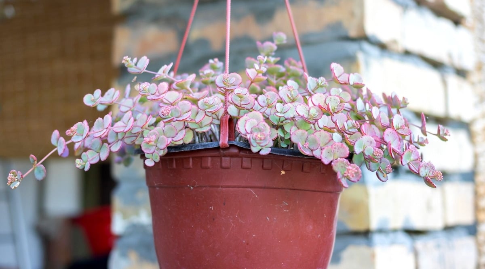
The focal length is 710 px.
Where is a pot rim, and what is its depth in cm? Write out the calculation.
Location: (230, 142)
Opposite edges: (138, 148), (315, 159)
Size in the image = sqrt((315 - 138)**2 + (159 - 148)**2) = 177 px
Actual size ~ 17.9 cm
Distance from the camera = focal length * actual size / size in the image = 710 * 17.9 / 177 = 71.8 cm
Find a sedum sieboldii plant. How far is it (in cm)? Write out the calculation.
Location: (255, 117)
Opposite edges: (10, 172), (448, 134)
Size in the image = sqrt((448 - 10)**2 + (172 - 134)**2) = 440 px
Actual size ~ 45.3 cm
Distance from the camera = focal length * actual size / size in the image = 710 * 45.3 / 440 = 73.1 cm
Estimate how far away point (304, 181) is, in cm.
73.4
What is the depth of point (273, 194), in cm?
72.5
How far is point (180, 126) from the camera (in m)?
0.714
